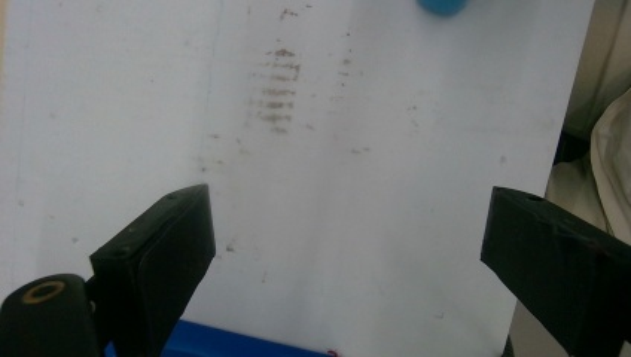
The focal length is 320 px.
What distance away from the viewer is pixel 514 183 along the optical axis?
0.882ft

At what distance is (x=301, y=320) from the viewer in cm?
29.2

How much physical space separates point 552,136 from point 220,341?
0.336 meters

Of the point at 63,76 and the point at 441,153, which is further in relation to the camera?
the point at 63,76

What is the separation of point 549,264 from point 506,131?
0.233 m

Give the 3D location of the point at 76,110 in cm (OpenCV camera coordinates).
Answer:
(-22.0, -6.2, 29.6)

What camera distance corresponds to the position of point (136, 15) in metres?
0.281

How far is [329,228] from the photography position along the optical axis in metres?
0.282

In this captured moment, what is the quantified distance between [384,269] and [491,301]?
97 mm

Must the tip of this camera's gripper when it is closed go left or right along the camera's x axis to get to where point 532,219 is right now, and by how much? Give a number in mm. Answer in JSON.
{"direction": "right", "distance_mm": 38}

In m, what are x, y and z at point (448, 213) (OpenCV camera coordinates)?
(0.114, 0.030, 0.273)

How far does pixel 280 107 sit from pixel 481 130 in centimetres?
16.9

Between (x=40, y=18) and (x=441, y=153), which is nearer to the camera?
(x=441, y=153)

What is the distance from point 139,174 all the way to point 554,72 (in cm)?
36.6

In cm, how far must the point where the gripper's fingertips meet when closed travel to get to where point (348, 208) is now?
16.9

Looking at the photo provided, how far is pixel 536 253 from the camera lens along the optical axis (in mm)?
70

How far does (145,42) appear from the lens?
283mm

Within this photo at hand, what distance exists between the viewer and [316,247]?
0.934 ft

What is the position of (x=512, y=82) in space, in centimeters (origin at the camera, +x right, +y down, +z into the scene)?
(16.2, -7.8, 26.0)

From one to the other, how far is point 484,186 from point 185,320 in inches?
11.67

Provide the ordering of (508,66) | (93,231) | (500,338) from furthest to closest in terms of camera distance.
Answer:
(93,231) > (500,338) > (508,66)

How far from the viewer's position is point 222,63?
278 millimetres

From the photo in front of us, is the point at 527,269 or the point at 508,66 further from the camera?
the point at 508,66

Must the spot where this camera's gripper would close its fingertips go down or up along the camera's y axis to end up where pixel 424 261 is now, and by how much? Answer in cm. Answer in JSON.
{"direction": "down", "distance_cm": 6.5}

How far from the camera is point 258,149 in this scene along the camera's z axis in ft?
0.924

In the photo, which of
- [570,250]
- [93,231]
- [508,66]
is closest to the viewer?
[570,250]

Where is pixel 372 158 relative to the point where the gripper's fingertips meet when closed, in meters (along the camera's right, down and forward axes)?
(0.039, -0.023, 0.160)
